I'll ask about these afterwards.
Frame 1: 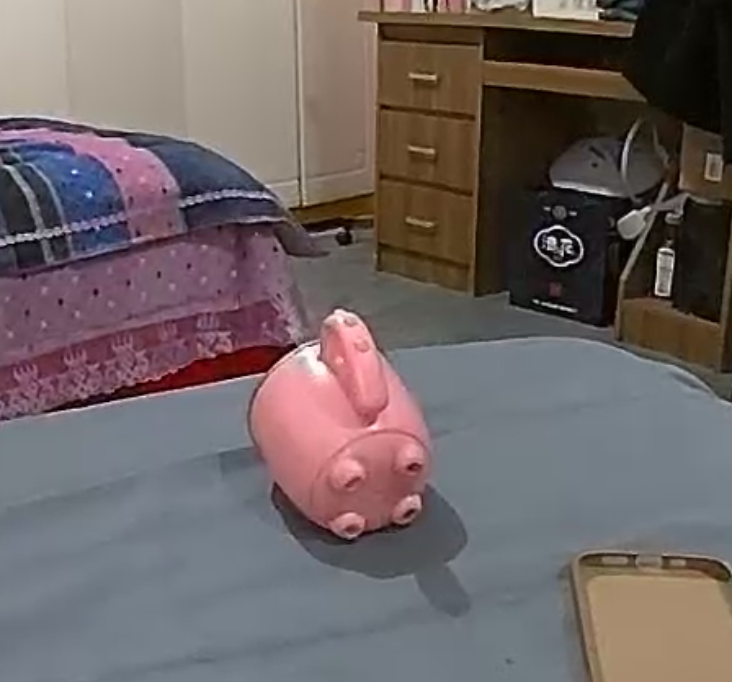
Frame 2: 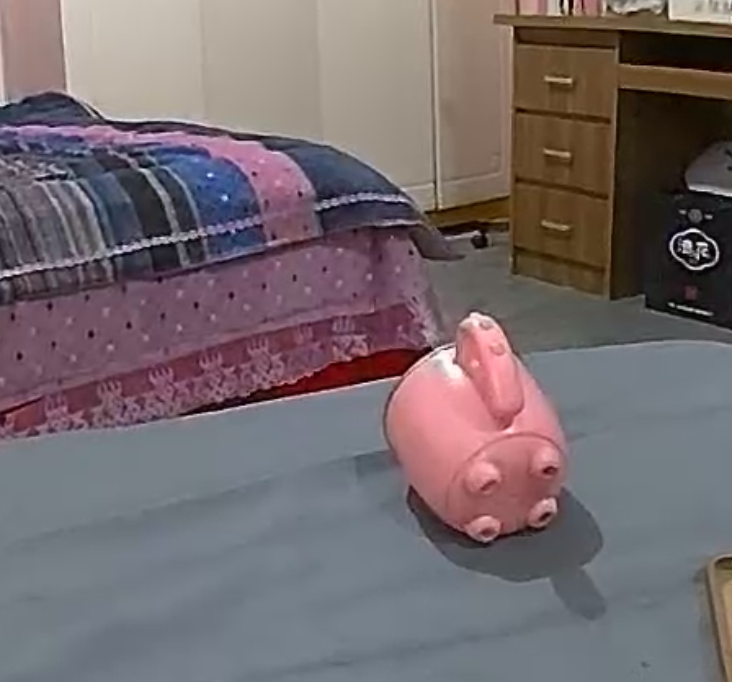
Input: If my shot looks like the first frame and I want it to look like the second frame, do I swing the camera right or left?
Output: Left.
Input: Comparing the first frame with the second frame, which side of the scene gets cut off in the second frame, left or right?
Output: Right.
